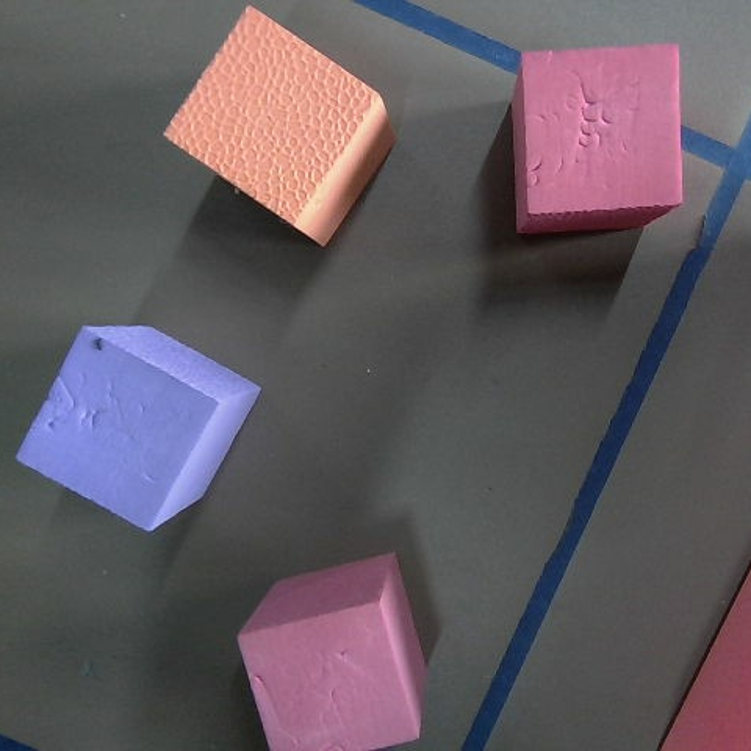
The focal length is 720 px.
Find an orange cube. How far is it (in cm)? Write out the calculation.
Position in the image: (276, 118)
Edge pixels: (206, 71), (368, 181)
Size in the image = sqrt((368 - 206)^2 + (181 - 71)^2) = 196 px
True size: about 7.9 cm
Distance from the camera = focal length * true size / size in the image = 720 * 7.9 / 196 = 29.0 cm
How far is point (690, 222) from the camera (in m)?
0.336
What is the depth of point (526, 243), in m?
0.336
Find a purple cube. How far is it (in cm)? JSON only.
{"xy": [133, 429], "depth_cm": 28.2}
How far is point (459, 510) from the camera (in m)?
0.343
